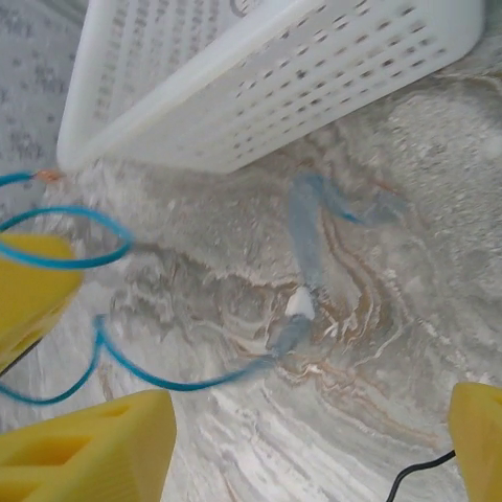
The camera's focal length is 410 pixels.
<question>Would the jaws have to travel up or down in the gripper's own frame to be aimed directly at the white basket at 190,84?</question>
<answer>up</answer>
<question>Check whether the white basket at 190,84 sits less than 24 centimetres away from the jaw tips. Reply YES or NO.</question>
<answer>YES</answer>
